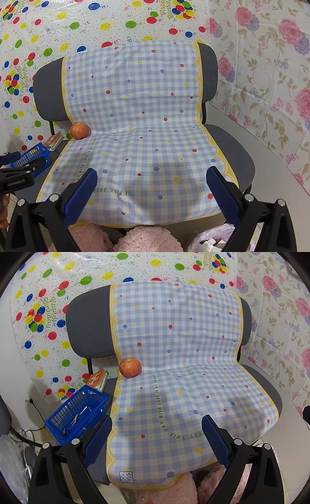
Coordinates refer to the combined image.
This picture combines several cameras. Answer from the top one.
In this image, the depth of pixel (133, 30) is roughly 20.9 inches.
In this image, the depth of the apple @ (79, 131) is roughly 19.3 inches.
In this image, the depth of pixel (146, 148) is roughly 17.0 inches.
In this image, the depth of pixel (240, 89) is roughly 22.6 inches.
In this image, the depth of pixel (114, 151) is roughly 16.6 inches.
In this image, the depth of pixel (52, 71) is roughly 17.0 inches.
